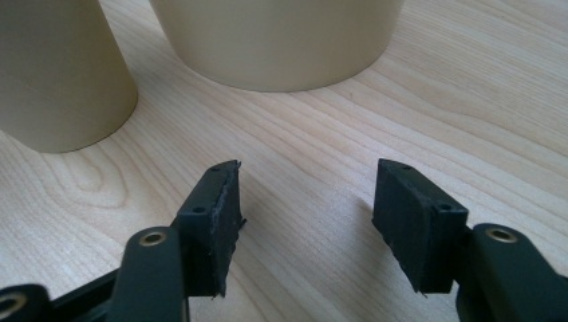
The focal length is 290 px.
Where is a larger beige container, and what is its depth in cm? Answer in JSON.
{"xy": [263, 44], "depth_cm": 12.1}
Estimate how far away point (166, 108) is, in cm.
13.8
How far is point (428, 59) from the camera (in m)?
0.156
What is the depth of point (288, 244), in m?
0.104
